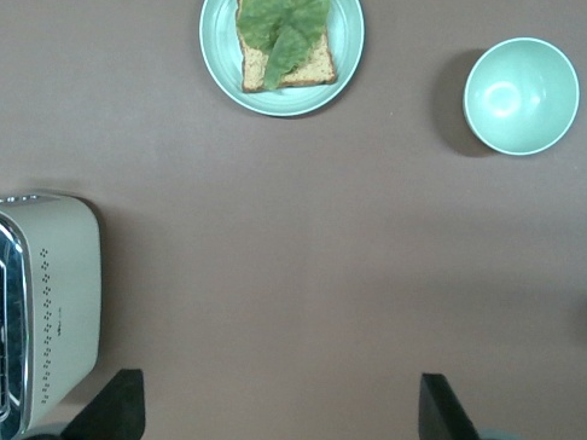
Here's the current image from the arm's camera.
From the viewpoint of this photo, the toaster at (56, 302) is 49.8cm away.
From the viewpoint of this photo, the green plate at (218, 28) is 57.1cm away.
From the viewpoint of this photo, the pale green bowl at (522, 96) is 58.6cm away.
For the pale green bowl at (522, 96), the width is 12.9cm.
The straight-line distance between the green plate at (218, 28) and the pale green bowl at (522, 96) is 38.8cm.
